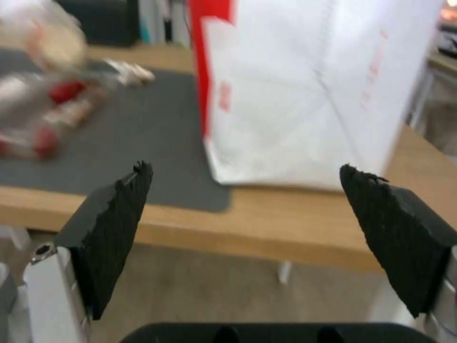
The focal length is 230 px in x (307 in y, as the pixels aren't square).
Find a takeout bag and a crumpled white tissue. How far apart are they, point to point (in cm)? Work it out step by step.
Takeout bag: at (309, 90), depth ≈ 23.5 cm
Crumpled white tissue: at (130, 72), depth ≈ 46.6 cm
Gap across the image ≈ 29.5 cm
Depth gap = 46.6 - 23.5 = 23.1 cm
Distance = sqrt(gap across the image^2 + depth gap^2) = sqrt(29.5^2 + 23.1^2) = 37.5 cm
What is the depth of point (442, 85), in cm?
117.0
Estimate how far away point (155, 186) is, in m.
0.281
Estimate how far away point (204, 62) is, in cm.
25.9
